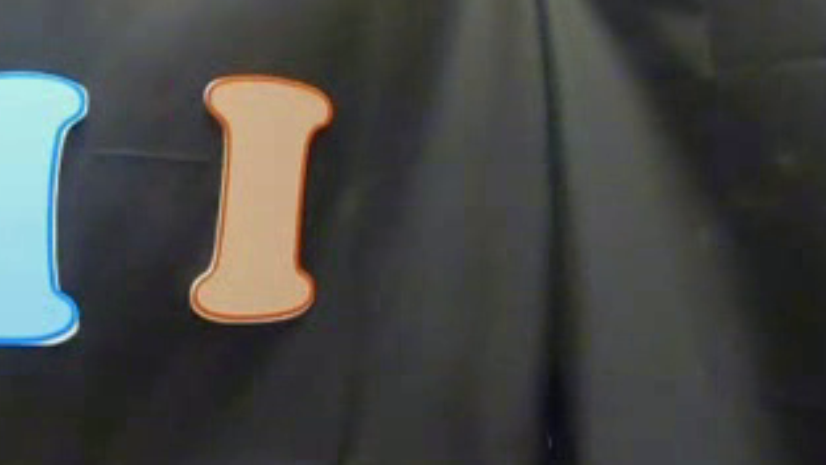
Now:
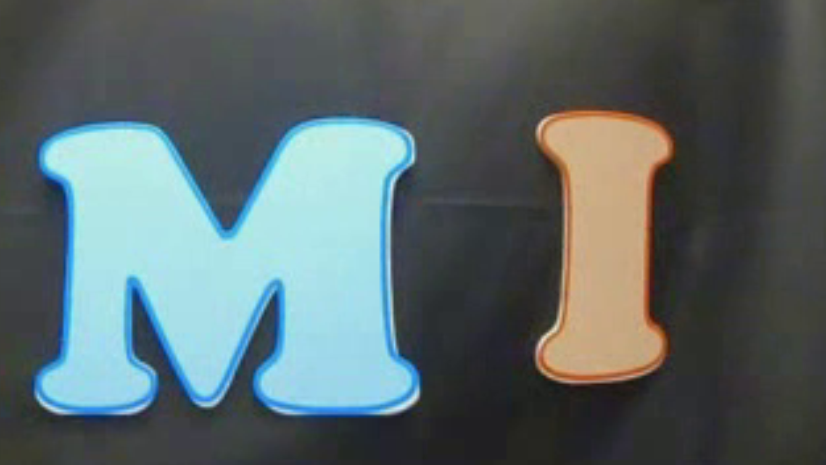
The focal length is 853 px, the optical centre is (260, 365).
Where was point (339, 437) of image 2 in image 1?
[4, 367]
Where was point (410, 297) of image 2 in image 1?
[73, 238]
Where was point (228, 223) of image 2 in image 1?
out of view
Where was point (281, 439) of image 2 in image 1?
out of view
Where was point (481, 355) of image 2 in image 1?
[138, 294]
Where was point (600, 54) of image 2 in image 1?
[276, 24]
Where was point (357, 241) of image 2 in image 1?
[28, 186]
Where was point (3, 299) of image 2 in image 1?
out of view
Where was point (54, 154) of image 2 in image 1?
out of view
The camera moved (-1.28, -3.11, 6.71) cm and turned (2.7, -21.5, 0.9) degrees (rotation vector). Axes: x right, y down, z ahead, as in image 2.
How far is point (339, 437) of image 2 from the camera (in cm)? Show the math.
Same point in image 1: (4, 367)
Lens distortion: too large to triangulate
Estimated depth ≈ 82.1 cm
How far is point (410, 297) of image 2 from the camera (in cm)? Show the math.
Same point in image 1: (73, 238)
Lens distortion: too large to triangulate
Estimated depth ≈ 81.7 cm
